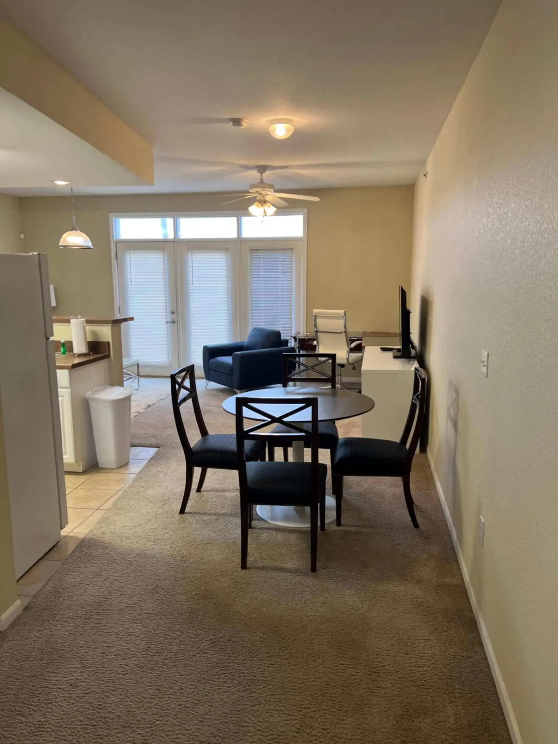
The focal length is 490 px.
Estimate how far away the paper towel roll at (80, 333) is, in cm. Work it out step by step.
Opposite edges: (77, 317), (81, 355)
Real size ~ 31.7 cm
Size in the image = sqrt((81 - 77)**2 + (355 - 317)**2) = 38 px
Distance from the camera = focal length * real size / size in the image = 490 * 31.7 / 38 = 408.8 cm
